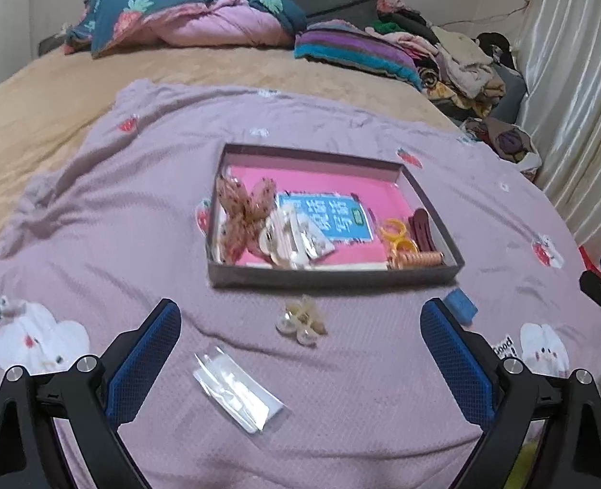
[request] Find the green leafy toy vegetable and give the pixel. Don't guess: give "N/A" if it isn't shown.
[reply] N/A
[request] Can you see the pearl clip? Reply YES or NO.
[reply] YES
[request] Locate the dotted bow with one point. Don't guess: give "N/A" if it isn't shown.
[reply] (246,210)
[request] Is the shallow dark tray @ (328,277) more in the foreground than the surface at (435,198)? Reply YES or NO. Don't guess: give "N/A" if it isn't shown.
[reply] YES
